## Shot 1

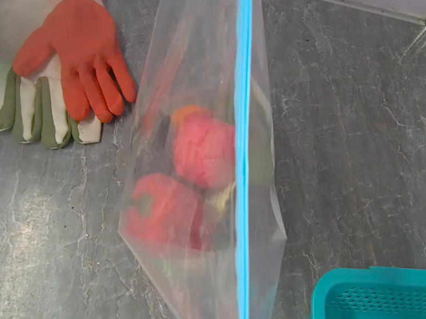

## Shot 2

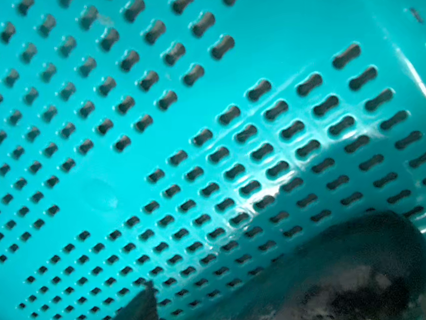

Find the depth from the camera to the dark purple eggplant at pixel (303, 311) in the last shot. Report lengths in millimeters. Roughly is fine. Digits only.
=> 116
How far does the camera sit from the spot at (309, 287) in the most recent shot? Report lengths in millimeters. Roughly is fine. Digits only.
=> 116
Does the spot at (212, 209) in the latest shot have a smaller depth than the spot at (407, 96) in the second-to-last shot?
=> Yes
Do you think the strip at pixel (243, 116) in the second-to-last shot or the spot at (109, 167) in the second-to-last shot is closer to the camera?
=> strip at pixel (243, 116) in the second-to-last shot
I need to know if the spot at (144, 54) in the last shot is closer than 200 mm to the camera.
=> Yes
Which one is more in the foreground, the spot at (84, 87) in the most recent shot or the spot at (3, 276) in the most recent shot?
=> spot at (84, 87) in the most recent shot
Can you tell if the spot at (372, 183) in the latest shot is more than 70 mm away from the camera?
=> Yes
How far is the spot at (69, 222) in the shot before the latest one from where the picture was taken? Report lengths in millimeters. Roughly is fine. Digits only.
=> 395
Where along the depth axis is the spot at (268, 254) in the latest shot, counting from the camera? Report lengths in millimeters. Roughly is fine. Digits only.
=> 159
